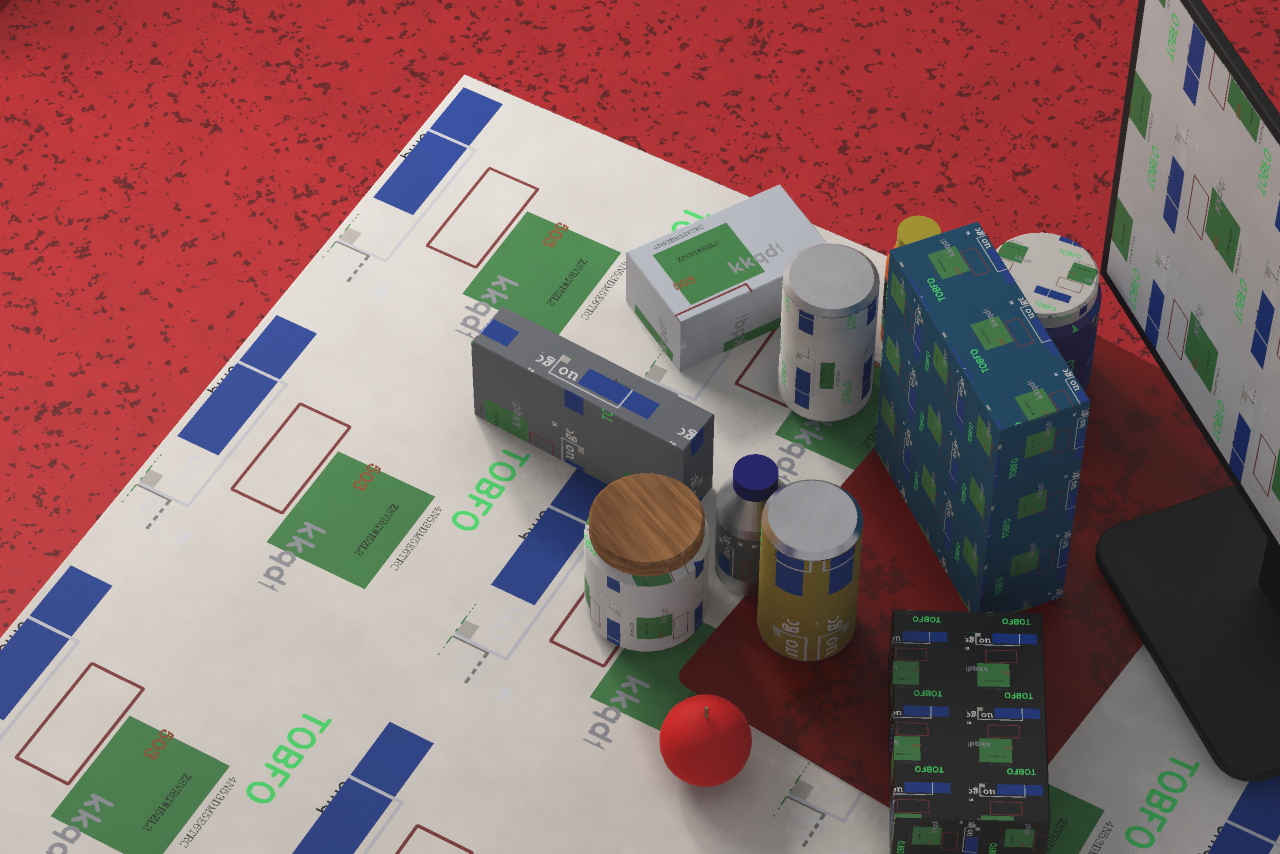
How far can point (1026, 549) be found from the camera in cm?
268.0

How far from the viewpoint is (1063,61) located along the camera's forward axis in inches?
161.03

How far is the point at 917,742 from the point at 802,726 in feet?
0.354

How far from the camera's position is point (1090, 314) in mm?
2776

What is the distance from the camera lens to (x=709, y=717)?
2.618 metres

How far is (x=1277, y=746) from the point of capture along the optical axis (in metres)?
2.658

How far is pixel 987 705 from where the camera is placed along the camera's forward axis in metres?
2.615

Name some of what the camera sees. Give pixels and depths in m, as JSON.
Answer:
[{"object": "box", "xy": [718, 277], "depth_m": 2.848}]

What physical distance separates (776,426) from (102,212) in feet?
4.273

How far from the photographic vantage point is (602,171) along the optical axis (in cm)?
298.4

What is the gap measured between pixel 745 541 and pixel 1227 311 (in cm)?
35.2

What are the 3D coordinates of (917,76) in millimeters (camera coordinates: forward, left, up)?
(4077, -279, 352)

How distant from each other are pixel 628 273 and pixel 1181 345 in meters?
0.409

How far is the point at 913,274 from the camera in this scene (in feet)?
8.665

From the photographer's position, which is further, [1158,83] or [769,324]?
[769,324]

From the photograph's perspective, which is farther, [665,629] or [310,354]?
[310,354]

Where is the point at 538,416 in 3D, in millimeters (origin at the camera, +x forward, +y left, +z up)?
(2795, 70, 7)
